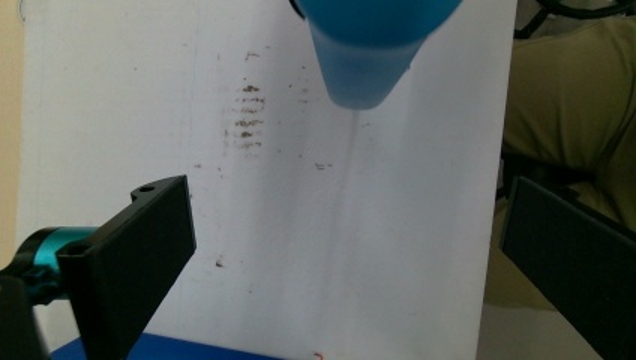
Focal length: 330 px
<question>Work out how far point x=548, y=23 is from the smudges at x=245, y=116. I need it in m.</question>
<answer>0.861</answer>
<question>Distance of the smudges at x=245, y=116 from the lens in m?</question>
<answer>0.326</answer>
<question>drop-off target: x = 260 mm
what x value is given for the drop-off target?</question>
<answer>260 mm</answer>
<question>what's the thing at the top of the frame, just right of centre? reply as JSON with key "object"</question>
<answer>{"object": "blue tapered cup-like item"}</answer>
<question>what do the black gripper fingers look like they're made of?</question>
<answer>Black plastic, by the look of it</answer>
<question>depth from camera for point x=317, y=344
I need it in m.</question>
<answer>0.321</answer>
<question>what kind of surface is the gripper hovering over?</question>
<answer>It's a flat white board or tabletop with some dark marks on it.</answer>
